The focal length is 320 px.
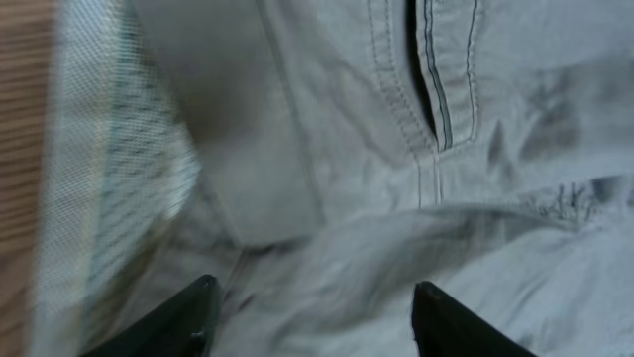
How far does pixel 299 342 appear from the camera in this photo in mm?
198

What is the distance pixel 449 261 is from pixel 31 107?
0.239 meters

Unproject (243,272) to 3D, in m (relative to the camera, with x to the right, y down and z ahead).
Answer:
(-0.043, 0.053, 0.182)

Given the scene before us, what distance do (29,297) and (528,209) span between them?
0.298 meters

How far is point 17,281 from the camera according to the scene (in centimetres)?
15.2

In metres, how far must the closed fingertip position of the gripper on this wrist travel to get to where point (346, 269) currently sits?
0.105

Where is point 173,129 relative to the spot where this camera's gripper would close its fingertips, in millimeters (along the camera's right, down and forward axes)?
(-70, -58, 61)

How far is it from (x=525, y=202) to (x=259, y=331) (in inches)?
7.72

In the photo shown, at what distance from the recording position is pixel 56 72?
5.44 inches

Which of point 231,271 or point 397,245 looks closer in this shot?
point 231,271

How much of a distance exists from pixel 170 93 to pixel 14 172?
7.6 cm

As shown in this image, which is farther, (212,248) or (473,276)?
(473,276)

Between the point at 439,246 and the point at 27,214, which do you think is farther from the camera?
the point at 439,246

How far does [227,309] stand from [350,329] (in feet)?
0.253

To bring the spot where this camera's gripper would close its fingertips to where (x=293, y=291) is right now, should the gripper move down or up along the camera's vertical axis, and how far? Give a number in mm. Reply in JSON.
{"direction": "down", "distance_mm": 32}

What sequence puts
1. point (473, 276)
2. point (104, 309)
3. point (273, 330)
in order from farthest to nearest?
point (473, 276), point (273, 330), point (104, 309)

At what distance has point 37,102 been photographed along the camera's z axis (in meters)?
0.139

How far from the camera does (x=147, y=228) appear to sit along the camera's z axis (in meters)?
0.163

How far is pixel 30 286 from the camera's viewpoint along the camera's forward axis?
0.154 m

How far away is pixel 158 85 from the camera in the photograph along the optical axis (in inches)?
5.92

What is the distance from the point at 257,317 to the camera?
0.188m

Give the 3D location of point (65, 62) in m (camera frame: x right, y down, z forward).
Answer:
(-0.110, -0.050, 0.138)

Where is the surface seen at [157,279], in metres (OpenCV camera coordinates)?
(-0.086, 0.053, 0.170)

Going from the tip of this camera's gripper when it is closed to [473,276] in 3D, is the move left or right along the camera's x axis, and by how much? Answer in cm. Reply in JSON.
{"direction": "right", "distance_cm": 10.6}

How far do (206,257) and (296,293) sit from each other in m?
0.057

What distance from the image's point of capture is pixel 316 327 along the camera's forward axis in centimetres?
19.8

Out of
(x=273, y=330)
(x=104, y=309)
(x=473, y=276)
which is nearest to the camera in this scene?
(x=104, y=309)
